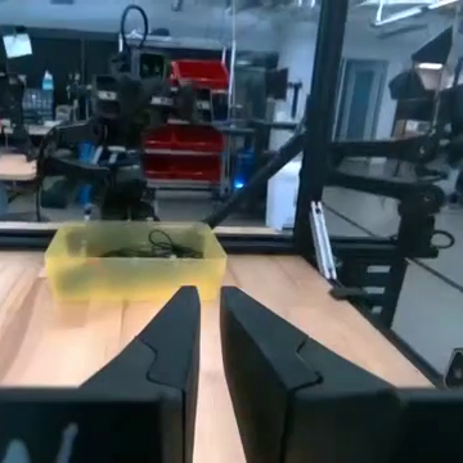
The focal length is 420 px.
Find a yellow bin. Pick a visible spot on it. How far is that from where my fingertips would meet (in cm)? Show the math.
Where the fingertips would meet: pixel (213, 308), depth ≈ 11.0 cm
Yellow bin: pixel (95, 272), depth ≈ 56.9 cm
Ahead = object depth − fingertip depth = 56.9 − 11.0 = 45.9 cm
Right of the fingertips ≈ -11.7 cm
Down from the fingertips ≈ 3.0 cm
Total distance = √(ahead² + right² + down²) = √(45.9² + (-11.7)² + 3.0²) = 47.5 cm
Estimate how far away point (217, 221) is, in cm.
80.6
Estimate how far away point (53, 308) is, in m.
0.563
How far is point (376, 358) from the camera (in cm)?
48.2
